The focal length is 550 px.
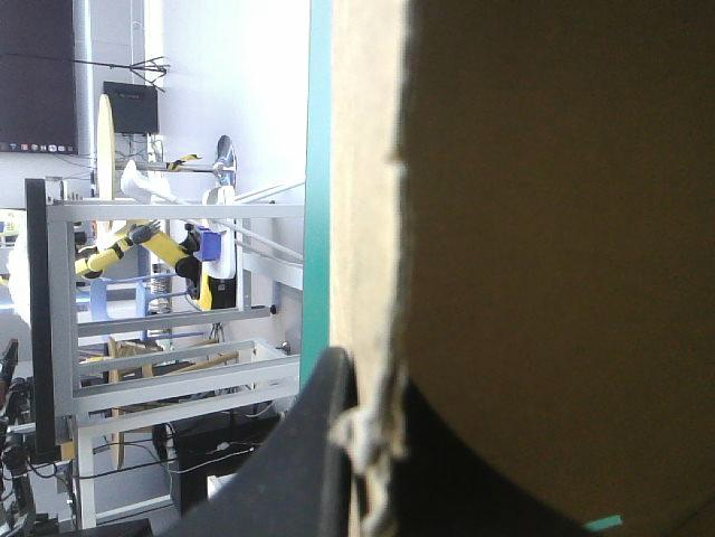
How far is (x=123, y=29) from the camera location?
313.5 centimetres

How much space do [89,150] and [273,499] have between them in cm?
335.4

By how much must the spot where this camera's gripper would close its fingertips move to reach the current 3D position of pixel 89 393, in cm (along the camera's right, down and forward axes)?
(-52.3, 27.1, 98.5)

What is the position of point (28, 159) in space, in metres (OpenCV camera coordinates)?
(-1.688, -0.423, 2.903)

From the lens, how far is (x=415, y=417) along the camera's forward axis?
0.09 metres

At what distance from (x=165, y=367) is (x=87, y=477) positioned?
2.547 ft

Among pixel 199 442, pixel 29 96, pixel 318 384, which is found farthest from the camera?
pixel 29 96

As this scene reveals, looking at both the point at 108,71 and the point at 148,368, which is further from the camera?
the point at 108,71

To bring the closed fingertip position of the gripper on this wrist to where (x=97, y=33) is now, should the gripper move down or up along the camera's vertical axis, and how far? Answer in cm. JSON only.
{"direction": "up", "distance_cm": 117.2}

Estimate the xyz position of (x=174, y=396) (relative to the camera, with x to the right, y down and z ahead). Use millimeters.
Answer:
(-400, 349, 1245)

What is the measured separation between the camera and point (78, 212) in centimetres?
117.8

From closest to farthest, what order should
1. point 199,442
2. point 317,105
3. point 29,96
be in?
point 317,105
point 199,442
point 29,96

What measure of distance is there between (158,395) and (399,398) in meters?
1.23

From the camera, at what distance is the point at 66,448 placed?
3.486 ft

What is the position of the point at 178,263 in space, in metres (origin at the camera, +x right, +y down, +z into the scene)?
(-0.628, 0.081, 1.987)

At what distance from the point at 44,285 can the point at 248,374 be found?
0.53m

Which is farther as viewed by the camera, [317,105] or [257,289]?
[257,289]

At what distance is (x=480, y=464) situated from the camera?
0.07 m

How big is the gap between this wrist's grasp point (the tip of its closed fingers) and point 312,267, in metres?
0.42

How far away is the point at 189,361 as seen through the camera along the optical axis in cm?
188.6

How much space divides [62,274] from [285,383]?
0.66m

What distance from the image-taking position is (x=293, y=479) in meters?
0.07

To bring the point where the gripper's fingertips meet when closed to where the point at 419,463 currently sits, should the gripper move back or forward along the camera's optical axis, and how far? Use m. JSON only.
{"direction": "back", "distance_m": 0.047}

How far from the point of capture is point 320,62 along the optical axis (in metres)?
0.50

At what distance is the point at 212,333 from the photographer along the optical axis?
227.6 centimetres

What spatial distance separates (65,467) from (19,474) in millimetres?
94

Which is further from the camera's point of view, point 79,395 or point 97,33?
point 97,33
